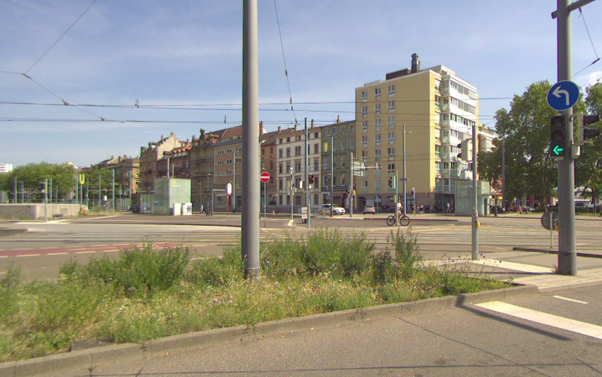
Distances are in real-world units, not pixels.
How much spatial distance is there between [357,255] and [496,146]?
64207mm

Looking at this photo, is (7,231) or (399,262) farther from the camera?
(7,231)

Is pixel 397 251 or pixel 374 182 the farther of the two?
pixel 374 182

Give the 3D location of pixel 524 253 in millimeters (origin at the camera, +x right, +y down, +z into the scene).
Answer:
(6281, 1755, 10690)

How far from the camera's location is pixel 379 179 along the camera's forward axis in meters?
71.0

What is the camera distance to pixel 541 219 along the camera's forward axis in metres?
12.3

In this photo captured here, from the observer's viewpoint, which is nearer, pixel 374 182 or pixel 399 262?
pixel 399 262

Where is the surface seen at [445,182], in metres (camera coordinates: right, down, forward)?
(25.01, -1.05, 66.59)

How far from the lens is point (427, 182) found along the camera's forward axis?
211 feet

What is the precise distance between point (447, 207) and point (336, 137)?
27636mm

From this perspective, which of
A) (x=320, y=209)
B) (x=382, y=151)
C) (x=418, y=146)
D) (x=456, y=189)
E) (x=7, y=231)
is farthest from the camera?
(x=382, y=151)

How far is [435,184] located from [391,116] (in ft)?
46.0

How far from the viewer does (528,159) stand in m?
67.7

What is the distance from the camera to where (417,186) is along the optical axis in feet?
214

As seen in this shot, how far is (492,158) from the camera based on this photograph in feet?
209

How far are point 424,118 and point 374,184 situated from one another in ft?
47.5

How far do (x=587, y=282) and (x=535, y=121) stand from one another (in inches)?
2401

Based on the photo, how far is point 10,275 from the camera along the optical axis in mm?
8261

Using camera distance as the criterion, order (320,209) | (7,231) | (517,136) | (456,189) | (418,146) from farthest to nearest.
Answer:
(418,146), (517,136), (320,209), (456,189), (7,231)

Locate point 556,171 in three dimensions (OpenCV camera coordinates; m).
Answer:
(41.36, -2.71, 61.53)

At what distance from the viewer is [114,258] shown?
6.49 meters

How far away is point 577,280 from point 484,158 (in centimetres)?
6088

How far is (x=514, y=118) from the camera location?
60919 millimetres
